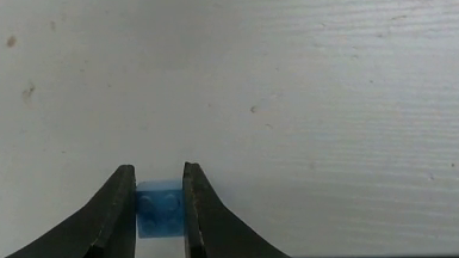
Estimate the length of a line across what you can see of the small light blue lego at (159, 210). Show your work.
Real span ≈ 1.7 cm
Edge pixels: (159, 182), (159, 237)
Span in the image = 237 - 182 = 55 px
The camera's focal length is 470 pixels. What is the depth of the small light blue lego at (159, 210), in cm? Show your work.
Depth = focal length * real span / span in the image = 470 * 1.7 / 55 = 14.5 cm
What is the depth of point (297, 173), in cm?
19.6
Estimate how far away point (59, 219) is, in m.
0.227
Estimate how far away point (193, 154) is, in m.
0.208
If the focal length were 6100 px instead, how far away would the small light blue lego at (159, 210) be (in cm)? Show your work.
Depth = focal length * real span / span in the image = 6100 * 1.7 / 55 = 188.5 cm
